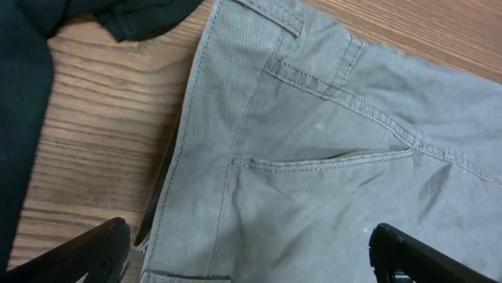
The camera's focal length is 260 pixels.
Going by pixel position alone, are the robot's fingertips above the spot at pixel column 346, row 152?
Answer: No.
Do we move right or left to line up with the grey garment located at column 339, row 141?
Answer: The answer is right.
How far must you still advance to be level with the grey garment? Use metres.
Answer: 0.132 metres in the pointing direction.
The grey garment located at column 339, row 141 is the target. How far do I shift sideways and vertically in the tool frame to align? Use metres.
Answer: The gripper should go 0.078 metres right and 0.026 metres down.
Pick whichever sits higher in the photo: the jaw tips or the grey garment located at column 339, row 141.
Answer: The grey garment located at column 339, row 141 is higher in the photo.
